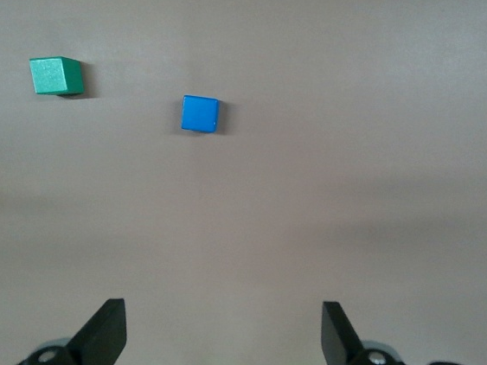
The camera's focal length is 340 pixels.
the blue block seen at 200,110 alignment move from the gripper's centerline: 2.3 inches left and 5.3 inches up
